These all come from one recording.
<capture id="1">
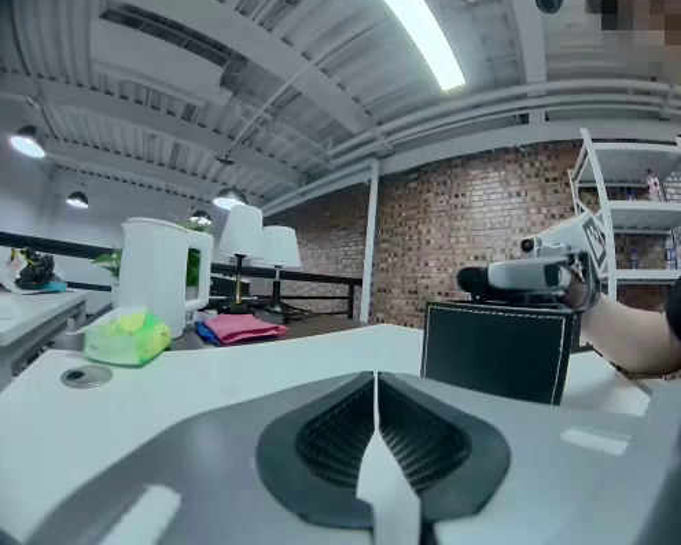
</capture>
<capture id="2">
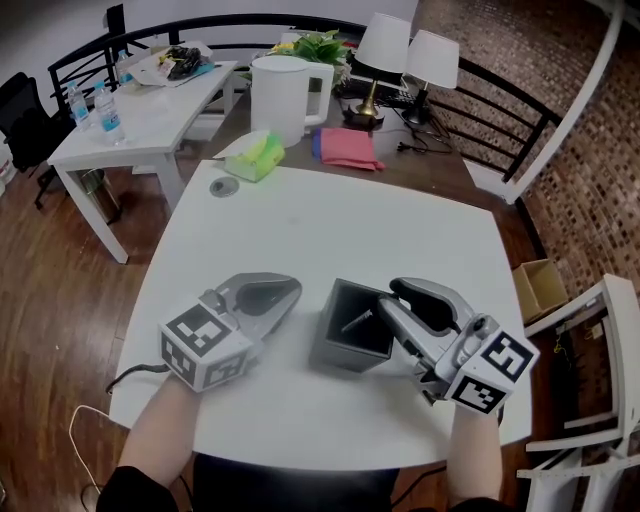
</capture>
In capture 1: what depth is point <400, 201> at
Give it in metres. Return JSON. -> {"result_m": 2.32}
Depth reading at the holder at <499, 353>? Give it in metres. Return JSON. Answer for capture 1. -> {"result_m": 0.14}
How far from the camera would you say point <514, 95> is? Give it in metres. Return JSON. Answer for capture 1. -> {"result_m": 1.12}
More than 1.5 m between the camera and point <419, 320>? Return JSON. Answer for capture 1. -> {"result": true}
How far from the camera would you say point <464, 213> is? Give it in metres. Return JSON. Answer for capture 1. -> {"result_m": 1.74}
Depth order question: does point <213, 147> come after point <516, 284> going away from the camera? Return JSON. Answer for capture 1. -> {"result": true}
